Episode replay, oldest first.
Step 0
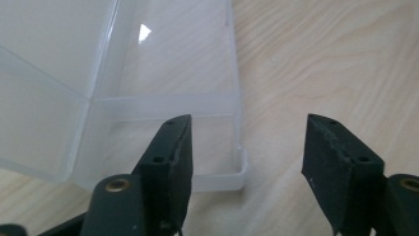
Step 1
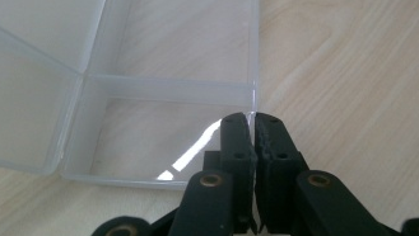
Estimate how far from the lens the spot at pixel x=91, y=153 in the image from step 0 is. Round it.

Close to 13 cm.

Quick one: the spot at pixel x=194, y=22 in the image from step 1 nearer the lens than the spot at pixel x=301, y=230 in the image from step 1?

nope

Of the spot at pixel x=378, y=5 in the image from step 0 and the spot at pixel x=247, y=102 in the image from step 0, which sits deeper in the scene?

The spot at pixel x=378, y=5 in the image from step 0 lies farther out.

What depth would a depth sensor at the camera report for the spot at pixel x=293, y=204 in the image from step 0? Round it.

About 12 cm.

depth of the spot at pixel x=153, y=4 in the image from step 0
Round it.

The camera is 21 cm from the spot at pixel x=153, y=4 in the image from step 0.

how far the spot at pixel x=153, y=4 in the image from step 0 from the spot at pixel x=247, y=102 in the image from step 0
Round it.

11 cm

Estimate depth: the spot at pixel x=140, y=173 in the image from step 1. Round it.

12 cm, roughly.

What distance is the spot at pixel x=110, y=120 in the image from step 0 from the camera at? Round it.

I'd estimate 15 cm.

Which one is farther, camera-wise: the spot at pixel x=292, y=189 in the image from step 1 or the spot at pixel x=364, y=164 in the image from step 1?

The spot at pixel x=364, y=164 in the image from step 1 is the farther one.

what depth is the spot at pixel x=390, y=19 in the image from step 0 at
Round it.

Maybe 18 cm.

